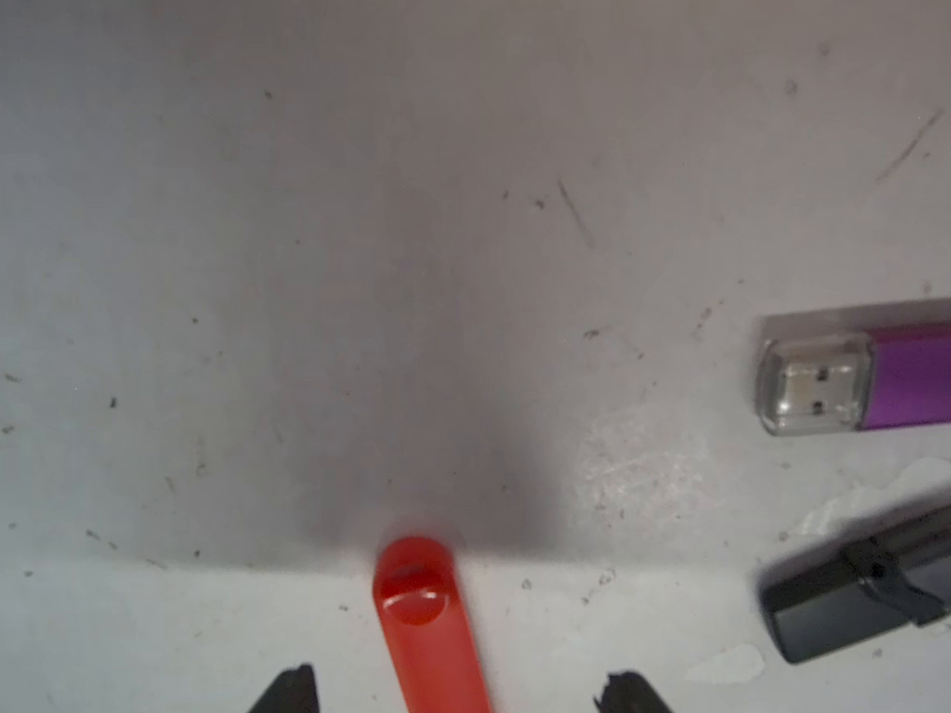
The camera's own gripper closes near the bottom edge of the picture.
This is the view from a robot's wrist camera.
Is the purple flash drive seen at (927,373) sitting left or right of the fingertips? Right.
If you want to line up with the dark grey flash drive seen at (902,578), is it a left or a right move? Right.
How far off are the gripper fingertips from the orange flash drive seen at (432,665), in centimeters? Roughly 2.1 centimeters.
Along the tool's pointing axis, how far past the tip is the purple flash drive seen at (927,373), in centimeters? Roughly 2.4 centimeters.
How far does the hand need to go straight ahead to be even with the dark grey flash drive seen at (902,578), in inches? Roughly 0.7 inches.
